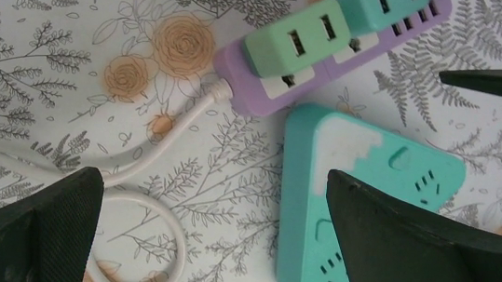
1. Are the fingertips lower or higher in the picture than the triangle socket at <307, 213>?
higher
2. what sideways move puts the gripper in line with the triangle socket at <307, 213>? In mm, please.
57 to the right
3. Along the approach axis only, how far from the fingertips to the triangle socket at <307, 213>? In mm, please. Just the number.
20
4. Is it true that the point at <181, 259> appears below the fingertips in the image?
yes
